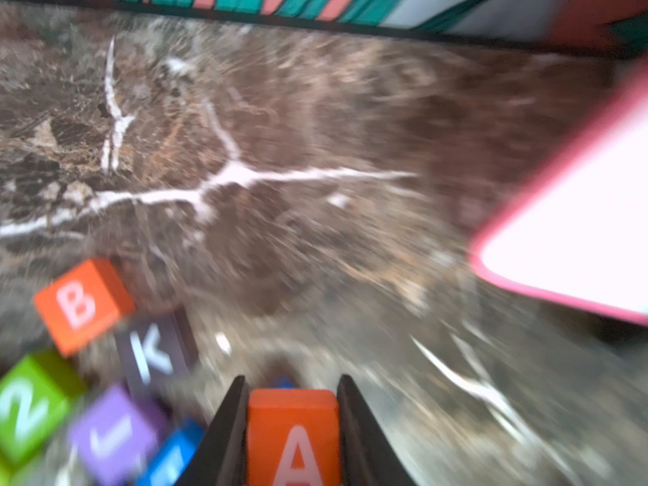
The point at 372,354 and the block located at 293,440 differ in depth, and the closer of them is the block located at 293,440.
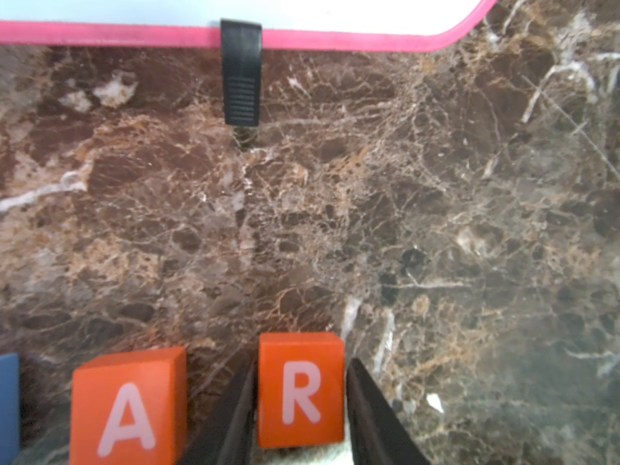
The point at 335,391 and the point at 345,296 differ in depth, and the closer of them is the point at 335,391.
